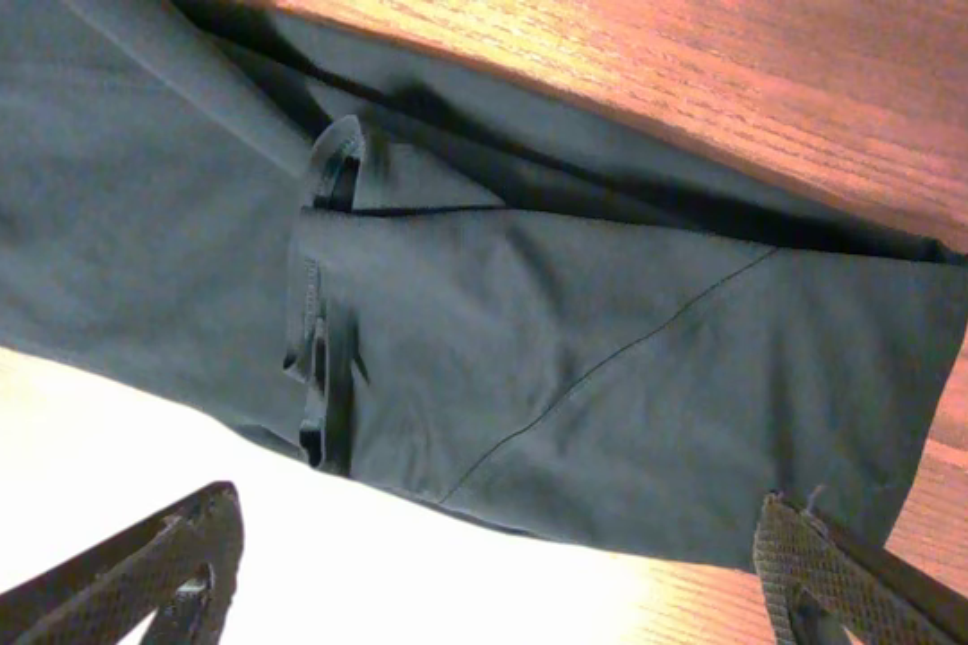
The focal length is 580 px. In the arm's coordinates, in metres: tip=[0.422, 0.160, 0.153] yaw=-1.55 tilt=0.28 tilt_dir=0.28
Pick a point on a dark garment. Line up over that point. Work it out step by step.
Dark garment: pixel (560, 332)
Going straight down, the gripper lands at: (527, 351)
Offset right in the image ≈ 0.013 m
Offset up in the image ≈ 0.008 m
Image right, in the arm's axes = (cos(yaw), sin(yaw)) = (cos(-1.55), sin(-1.55)) = (0.021, -1.000)
Image up, in the arm's axes = (-sin(yaw), cos(yaw)) = (1.000, 0.021)
Move = offset right × image right + offset up × image up = 0.013 × (0.021, -1.000) + 0.008 × (1.000, 0.021) = (0.008, -0.013) m
Target = tip + move = (0.422, 0.160) + (0.008, -0.013) = (0.430, 0.147) m
Length of the move = √(0.008² + (-0.013)²) = 0.015 m
Already lined up (within 0.02 m)? 0.015 < 0.02, so yes
